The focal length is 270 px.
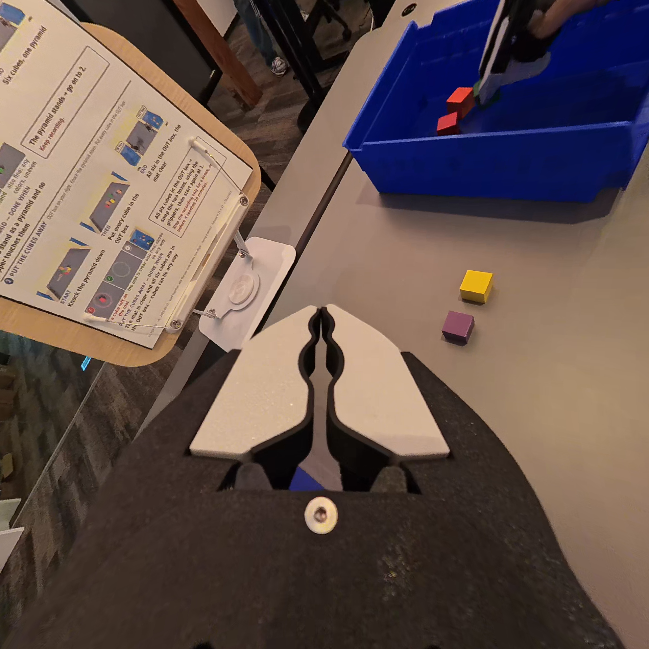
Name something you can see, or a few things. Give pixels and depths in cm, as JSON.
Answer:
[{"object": "grey table", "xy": [386, 245], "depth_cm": 39.9}, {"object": "printed instruction sheet", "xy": [105, 193], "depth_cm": 31.0}, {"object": "orange cube", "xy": [460, 100], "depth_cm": 38.5}, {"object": "red cube", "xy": [448, 123], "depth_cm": 38.3}, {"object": "white base plate", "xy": [245, 291], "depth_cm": 51.0}, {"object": "yellow cube", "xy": [476, 285], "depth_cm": 29.2}]

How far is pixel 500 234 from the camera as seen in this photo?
322 millimetres

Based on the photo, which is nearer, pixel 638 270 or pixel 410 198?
pixel 638 270

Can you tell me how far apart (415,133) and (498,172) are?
20.9 centimetres

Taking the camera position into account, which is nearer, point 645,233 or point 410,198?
point 645,233

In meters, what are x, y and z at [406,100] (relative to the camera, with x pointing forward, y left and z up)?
(0.420, -0.126, 0.346)

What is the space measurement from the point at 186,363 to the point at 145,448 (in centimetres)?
54.2

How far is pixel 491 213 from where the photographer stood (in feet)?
1.105

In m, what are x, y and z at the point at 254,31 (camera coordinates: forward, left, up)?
(2.160, 0.556, 2.326)

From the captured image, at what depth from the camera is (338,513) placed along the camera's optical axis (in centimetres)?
5.0

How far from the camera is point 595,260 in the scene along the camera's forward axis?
26.8 cm

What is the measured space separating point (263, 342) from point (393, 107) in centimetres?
46.7

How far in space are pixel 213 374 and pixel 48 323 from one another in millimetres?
349

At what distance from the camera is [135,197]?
12.79 inches

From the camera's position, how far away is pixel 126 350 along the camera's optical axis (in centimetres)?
34.5

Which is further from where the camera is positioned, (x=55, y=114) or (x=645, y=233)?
(x=55, y=114)

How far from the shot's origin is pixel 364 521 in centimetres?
4.9

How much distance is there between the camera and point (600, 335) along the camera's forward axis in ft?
0.808
